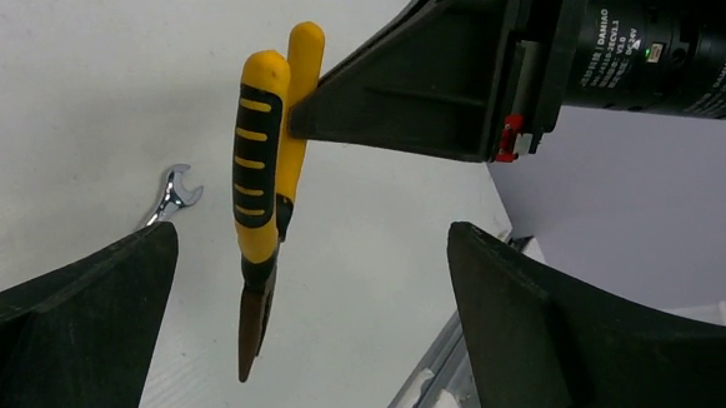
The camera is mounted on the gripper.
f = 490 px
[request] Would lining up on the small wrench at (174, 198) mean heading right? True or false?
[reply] False.
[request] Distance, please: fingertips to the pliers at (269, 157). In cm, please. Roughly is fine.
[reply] 3 centimetres.
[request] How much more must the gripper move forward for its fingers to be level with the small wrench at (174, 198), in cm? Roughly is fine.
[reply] 11 centimetres.
